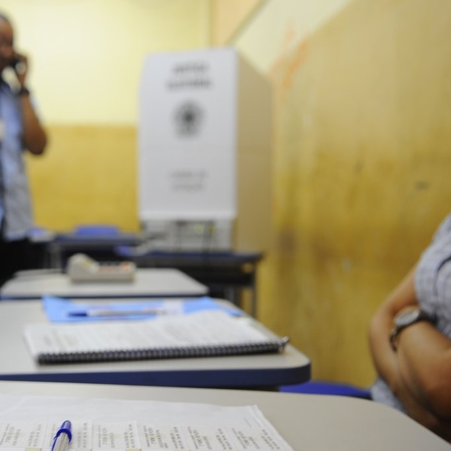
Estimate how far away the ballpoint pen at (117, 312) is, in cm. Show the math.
Edge pixels: (67, 312), (168, 312)
Real size across the view ≈ 19.6 cm
Apparent size = 168 − 67 = 101 px
Focal length ≈ 650 px
Distance = focal length × real size / apparent size = 650 × 19.6 / 101 = 126.1 cm
